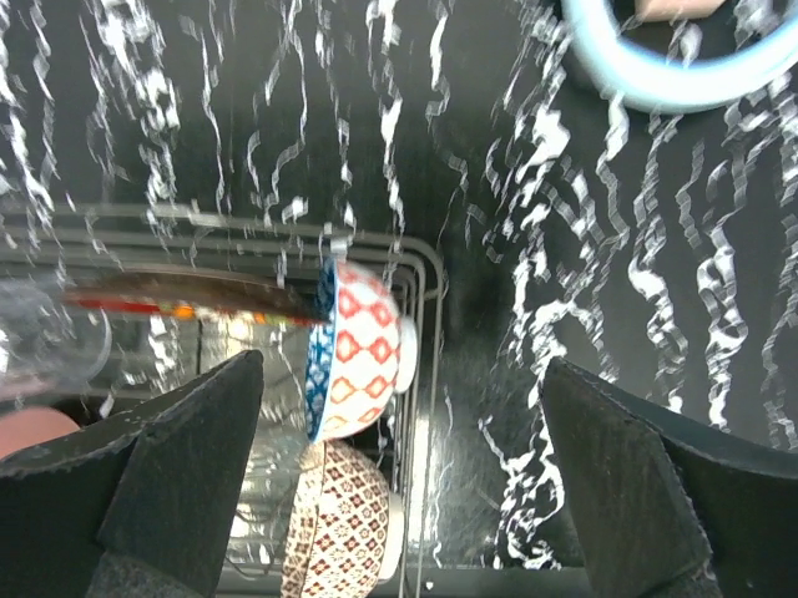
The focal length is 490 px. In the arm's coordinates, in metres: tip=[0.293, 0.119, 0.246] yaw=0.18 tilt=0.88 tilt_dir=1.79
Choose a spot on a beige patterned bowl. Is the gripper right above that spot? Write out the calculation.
Beige patterned bowl: pixel (342, 548)
Going straight down, the gripper lands at: (412, 337)
Error right in the picture ≈ -0.041 m
Error up in the picture ≈ -0.125 m
Picture right, in the arm's axes = (cos(yaw), sin(yaw)) = (cos(0.18), sin(0.18)) = (0.984, 0.179)
Picture up, in the arm's axes = (-sin(yaw), cos(yaw)) = (-0.179, 0.984)
Move = error right * picture right + error up * picture up = -0.041 * (0.984, 0.179) + (-0.125) * (-0.179, 0.984) = (-0.018, -0.130) m
Goal = tip + move = (0.293, 0.119) + (-0.018, -0.130) = (0.275, -0.011) m
Distance to move = sqrt((-0.018)^2 + (-0.130)^2) = 0.131 m
Lined up (within 0.02 m)? 0.131 >= 0.02, so no
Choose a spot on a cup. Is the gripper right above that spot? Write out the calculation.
Cup: pixel (364, 351)
Going straight down, the gripper lands at: (412, 337)
Error right in the picture ≈ -0.024 m
Error up in the picture ≈ -0.006 m
Picture right, in the arm's axes = (cos(yaw), sin(yaw)) = (cos(0.18), sin(0.18)) = (0.984, 0.179)
Picture up, in the arm's axes = (-sin(yaw), cos(yaw)) = (-0.179, 0.984)
Move = error right * picture right + error up * picture up = -0.024 * (0.984, 0.179) + (-0.006) * (-0.179, 0.984) = (-0.023, -0.010) m
Goal = tip + move = (0.293, 0.119) + (-0.023, -0.010) = (0.270, 0.109) m
Distance to move = sqrt((-0.023)^2 + (-0.010)^2) = 0.025 m
Lined up (within 0.02 m)? 0.025 >= 0.02, so no
